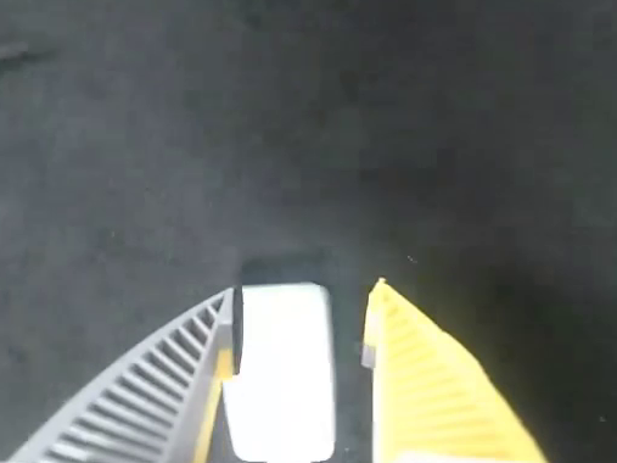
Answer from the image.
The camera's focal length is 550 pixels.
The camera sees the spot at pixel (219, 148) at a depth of 17.4 cm.
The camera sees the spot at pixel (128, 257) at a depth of 17.8 cm.
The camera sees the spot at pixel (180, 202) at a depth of 17.6 cm.
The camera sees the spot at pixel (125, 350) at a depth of 18.0 cm.
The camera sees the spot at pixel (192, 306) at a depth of 17.7 cm.
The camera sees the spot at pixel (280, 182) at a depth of 17.5 cm.
